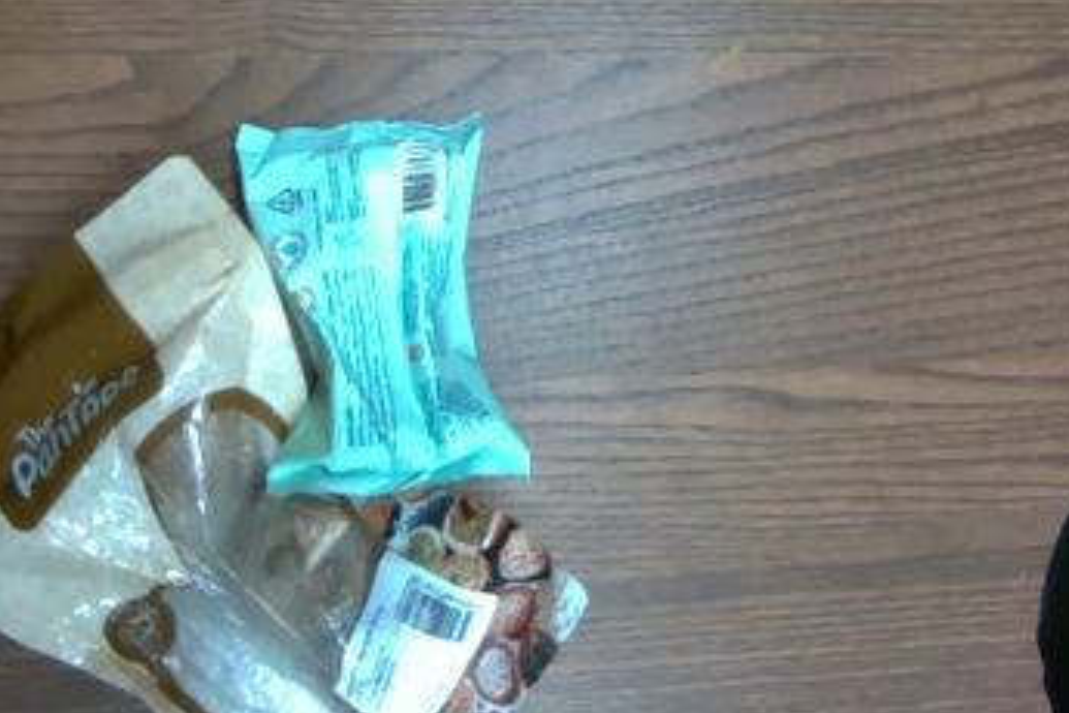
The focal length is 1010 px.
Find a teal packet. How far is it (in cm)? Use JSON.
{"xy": [357, 190], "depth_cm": 33.5}
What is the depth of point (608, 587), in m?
0.363
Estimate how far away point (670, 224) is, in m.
0.377
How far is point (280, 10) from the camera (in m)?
0.361
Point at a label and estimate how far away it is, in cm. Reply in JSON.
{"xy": [419, 630], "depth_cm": 30.7}
